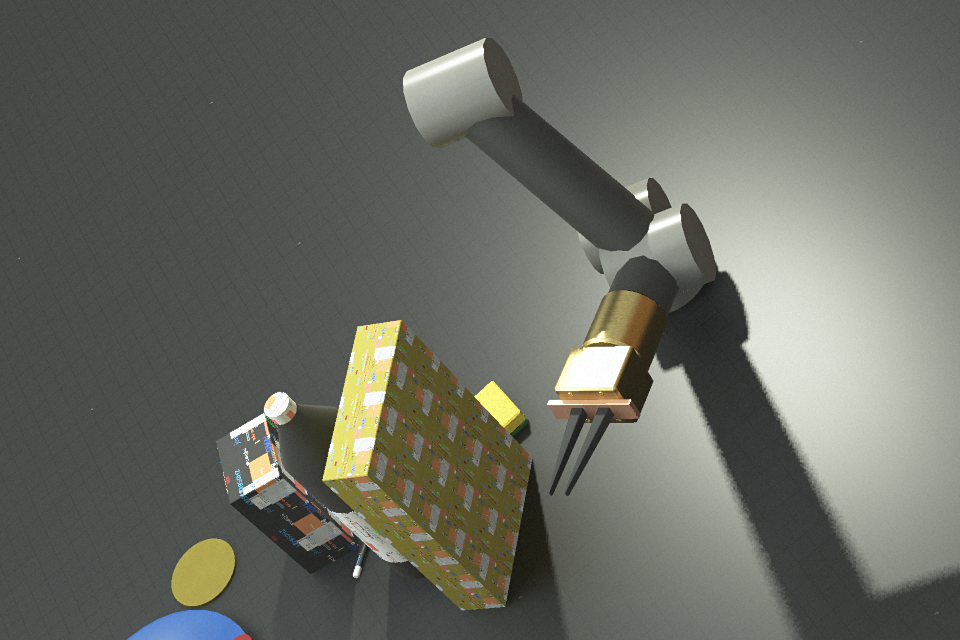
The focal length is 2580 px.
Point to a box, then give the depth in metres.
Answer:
(279, 498), 2.851 metres

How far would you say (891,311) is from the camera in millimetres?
2752

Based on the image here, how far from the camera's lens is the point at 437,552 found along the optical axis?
270.7 cm

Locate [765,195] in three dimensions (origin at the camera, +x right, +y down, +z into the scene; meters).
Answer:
(0.324, -0.141, 2.929)

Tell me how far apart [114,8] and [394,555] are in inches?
48.56

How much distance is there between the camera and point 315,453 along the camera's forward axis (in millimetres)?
2697

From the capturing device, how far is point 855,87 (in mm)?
2951

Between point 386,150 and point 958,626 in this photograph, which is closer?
point 958,626

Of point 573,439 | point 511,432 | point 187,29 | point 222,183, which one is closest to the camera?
point 573,439

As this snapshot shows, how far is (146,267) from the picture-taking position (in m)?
3.394

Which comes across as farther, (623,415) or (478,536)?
(478,536)

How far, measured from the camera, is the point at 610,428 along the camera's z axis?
2.856 metres

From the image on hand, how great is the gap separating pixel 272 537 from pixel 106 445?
432mm

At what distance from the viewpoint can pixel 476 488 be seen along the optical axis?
277.1 centimetres

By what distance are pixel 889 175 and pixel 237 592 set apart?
2.910 ft

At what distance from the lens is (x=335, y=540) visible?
2925 millimetres

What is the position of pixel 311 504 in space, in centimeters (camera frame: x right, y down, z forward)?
(-18.7, 20.5, 287.1)

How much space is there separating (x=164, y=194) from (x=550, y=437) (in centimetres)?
81.3
